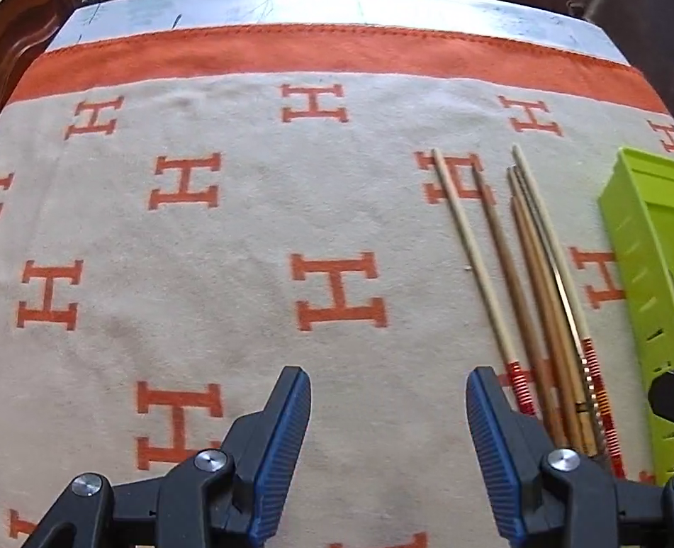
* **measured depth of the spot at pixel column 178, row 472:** 0.077 m
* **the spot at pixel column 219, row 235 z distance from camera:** 0.243 m
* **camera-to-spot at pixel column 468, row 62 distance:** 0.338 m
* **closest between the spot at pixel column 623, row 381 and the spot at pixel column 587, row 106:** The spot at pixel column 623, row 381
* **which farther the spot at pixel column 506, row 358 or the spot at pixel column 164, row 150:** The spot at pixel column 164, row 150
